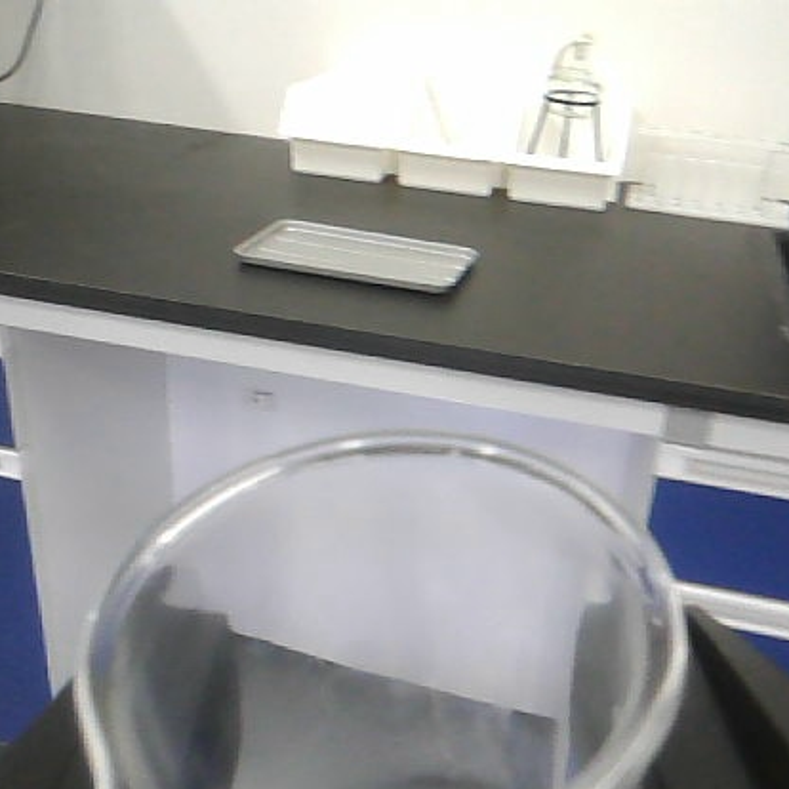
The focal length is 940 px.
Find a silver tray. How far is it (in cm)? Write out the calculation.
Pixel: (298, 246)
Endpoints: (250, 238), (463, 272)
Span in pixels = √((463 - 250)² + (272 - 238)²) = 216 px
Physical span ≈ 24.3 cm
Distance from the camera = focal length · physical span / span in pixels = 940 · 24.3 / 216 = 105.8 cm
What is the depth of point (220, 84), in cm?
155.3
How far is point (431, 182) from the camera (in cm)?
132.2
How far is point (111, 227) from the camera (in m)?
1.07
